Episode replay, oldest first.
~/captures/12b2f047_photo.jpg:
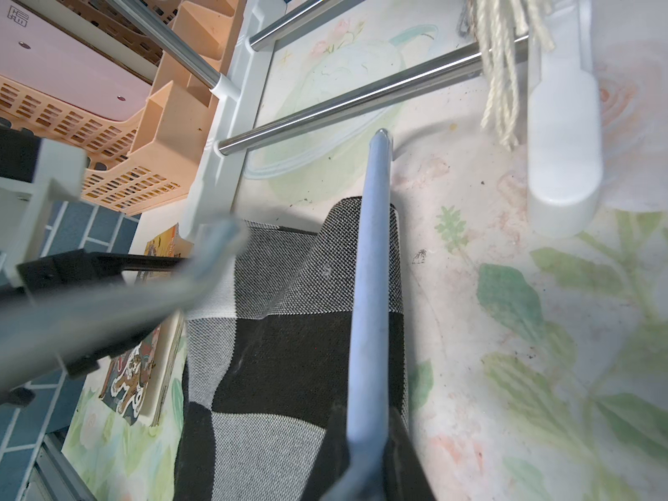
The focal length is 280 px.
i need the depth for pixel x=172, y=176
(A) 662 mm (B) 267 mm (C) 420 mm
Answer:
(C)
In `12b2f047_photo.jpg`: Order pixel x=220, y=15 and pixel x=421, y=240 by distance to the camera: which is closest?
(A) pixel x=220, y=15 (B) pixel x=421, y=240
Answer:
(B)
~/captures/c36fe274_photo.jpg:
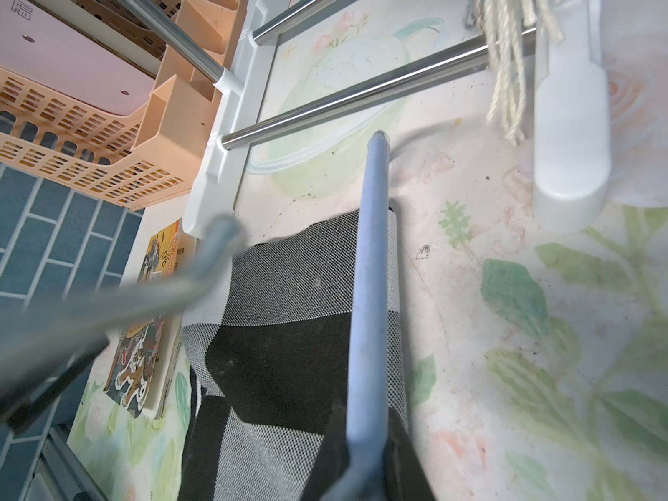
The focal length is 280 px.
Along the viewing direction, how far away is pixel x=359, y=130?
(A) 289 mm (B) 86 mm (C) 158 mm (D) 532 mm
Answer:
(A)
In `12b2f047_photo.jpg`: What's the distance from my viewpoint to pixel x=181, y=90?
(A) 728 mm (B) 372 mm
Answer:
(B)
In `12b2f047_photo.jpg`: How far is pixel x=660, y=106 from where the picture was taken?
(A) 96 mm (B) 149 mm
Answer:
(B)
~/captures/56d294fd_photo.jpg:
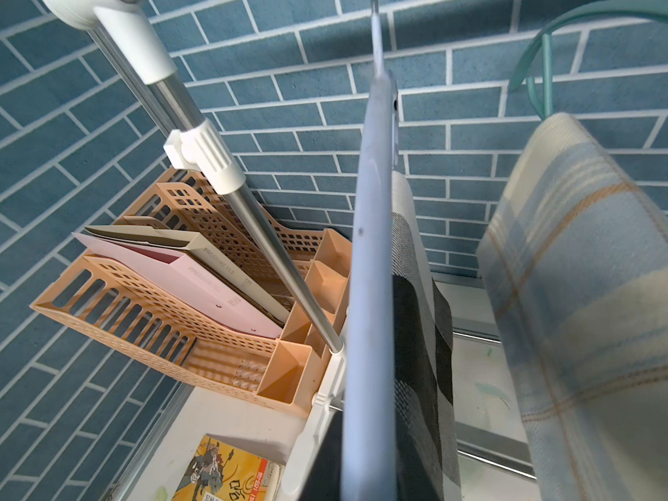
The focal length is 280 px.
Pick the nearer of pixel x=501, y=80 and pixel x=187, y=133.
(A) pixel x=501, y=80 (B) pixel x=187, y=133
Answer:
(B)
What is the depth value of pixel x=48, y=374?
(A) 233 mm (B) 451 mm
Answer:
(B)
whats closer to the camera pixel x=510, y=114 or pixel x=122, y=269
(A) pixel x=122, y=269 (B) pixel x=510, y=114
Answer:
(B)
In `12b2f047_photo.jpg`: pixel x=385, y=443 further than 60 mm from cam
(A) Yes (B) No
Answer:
(A)
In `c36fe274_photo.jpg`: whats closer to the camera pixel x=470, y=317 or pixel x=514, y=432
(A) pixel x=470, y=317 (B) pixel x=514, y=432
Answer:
(B)
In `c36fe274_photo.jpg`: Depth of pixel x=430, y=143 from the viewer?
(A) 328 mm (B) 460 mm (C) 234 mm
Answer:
(C)
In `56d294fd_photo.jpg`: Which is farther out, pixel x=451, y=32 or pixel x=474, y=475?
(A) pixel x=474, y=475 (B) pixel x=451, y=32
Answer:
(A)
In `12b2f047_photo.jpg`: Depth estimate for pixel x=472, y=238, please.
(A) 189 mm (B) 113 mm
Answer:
(A)
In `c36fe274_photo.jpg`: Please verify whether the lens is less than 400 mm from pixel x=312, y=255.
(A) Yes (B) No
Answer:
(A)
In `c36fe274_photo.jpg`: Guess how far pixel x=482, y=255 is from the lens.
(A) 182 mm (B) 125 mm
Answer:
(A)
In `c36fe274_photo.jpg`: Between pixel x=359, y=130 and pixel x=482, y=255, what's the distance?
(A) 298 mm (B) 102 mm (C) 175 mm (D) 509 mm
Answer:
(C)
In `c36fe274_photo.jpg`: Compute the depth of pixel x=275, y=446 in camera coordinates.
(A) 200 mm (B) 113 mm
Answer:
(A)
